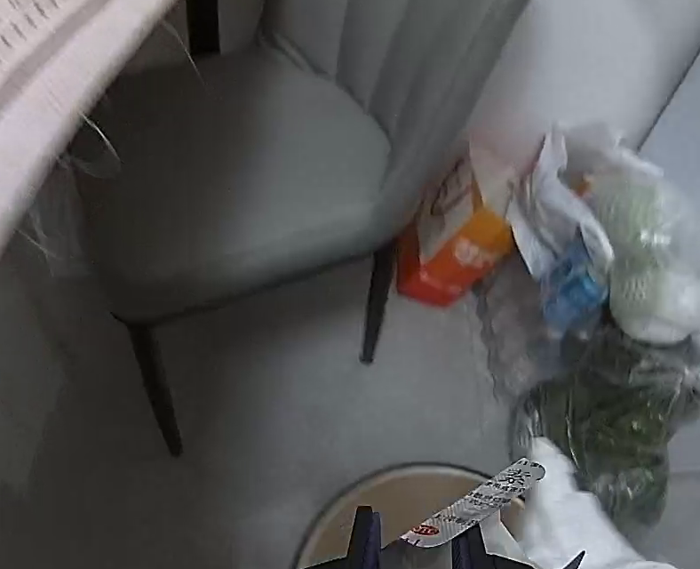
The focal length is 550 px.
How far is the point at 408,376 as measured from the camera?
0.981 meters

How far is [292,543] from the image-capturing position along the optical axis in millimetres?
763

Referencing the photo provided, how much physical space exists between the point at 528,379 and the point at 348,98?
55.0 centimetres

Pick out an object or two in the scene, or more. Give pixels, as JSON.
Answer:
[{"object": "clear wrapper", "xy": [472, 504]}]

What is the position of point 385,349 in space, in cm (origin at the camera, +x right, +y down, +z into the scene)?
(6.7, 12.1, 100.7)

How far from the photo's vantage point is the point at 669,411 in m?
0.666

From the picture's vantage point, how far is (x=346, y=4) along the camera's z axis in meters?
0.707

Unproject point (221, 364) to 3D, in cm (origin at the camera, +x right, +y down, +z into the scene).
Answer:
(-22.6, 13.3, 93.2)

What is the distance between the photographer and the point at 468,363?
40.25 inches

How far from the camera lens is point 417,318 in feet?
3.500

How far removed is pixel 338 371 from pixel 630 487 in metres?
0.533

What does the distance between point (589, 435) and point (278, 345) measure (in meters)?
0.551

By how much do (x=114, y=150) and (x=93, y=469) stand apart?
512mm

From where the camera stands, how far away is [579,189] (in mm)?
829

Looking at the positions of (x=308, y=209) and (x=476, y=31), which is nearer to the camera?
(x=476, y=31)

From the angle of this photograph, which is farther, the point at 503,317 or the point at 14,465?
the point at 503,317

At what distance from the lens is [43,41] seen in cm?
19.8

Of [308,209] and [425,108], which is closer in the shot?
[425,108]
